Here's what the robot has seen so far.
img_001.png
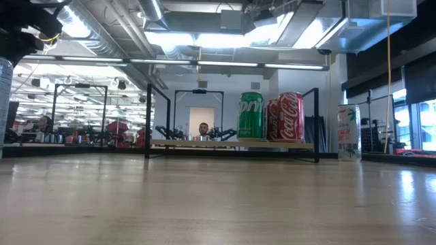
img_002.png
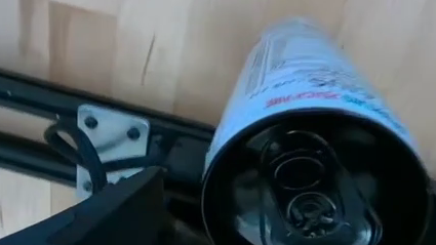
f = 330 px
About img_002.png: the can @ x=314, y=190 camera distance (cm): 8.0
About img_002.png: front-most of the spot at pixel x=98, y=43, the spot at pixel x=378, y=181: spot at pixel x=378, y=181
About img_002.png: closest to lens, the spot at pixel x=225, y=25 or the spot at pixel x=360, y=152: spot at pixel x=360, y=152
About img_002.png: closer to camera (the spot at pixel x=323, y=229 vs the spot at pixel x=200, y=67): spot at pixel x=323, y=229
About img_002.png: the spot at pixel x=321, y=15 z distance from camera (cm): 20.3
